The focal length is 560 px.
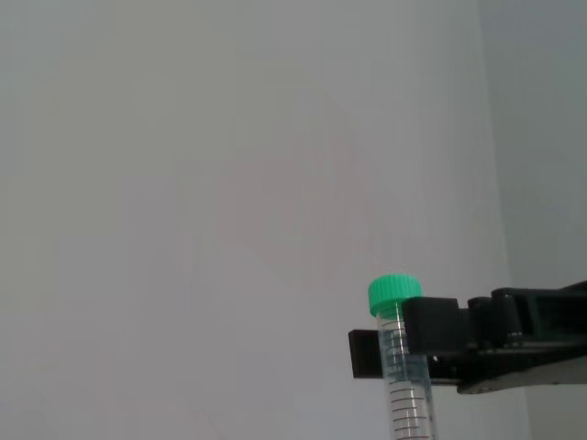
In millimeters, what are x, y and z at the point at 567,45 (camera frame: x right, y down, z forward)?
(324, -205, 653)

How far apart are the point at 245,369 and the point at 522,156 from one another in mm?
436

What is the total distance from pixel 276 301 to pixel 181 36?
250 millimetres

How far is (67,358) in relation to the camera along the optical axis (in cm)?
39.2

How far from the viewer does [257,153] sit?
51.6cm

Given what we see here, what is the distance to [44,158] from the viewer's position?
0.413m

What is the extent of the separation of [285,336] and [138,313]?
5.26 inches

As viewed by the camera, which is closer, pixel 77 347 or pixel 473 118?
pixel 77 347

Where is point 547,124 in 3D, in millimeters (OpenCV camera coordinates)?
(305, -116, 663)

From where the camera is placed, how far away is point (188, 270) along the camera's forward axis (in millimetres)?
456

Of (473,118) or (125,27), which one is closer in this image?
(125,27)

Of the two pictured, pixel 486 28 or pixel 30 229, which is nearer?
pixel 30 229

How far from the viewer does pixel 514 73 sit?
69.8cm

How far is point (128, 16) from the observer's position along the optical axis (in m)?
0.474

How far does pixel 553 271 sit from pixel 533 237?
0.045 meters

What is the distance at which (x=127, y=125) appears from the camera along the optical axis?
1.485 ft

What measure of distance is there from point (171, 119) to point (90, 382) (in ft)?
0.719

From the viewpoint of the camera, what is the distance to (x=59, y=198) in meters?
0.412

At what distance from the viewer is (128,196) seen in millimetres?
441

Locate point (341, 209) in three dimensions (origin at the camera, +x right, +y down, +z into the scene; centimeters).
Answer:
(5.4, -1.3, 55.9)

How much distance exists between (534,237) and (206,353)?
0.423 meters
